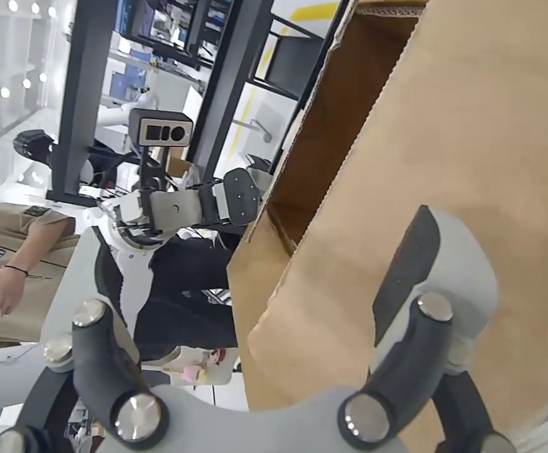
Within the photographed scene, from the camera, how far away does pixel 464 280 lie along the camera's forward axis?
0.079m

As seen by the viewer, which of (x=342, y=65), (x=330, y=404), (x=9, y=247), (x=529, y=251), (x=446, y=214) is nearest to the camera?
(x=330, y=404)

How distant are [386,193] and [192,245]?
964mm

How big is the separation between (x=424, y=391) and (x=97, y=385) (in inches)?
2.68

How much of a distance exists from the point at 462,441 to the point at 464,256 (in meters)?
0.041

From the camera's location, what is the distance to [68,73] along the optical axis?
558 mm

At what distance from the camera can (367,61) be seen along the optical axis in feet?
0.995

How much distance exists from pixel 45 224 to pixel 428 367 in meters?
1.080

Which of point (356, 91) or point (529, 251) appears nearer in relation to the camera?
point (529, 251)

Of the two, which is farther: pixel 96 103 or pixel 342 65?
pixel 96 103

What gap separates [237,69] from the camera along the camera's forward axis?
0.656m

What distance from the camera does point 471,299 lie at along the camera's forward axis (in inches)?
3.07

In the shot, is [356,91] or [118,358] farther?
[356,91]

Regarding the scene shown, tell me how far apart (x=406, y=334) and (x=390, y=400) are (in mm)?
15

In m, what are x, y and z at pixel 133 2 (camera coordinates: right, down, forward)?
(-0.593, -0.920, 1.148)

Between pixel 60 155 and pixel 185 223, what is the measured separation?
1.654ft

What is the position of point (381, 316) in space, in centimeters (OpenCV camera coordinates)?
(3.1, 2.6, 9.2)

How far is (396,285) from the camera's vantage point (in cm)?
9.1

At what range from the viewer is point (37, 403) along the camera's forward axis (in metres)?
0.070

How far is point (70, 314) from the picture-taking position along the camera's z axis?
0.084 metres

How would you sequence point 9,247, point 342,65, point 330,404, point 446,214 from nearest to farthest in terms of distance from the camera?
point 330,404, point 446,214, point 342,65, point 9,247

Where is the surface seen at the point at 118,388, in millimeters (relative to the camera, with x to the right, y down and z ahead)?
(-32, 34, 66)

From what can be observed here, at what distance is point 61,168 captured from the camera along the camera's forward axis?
65.4cm
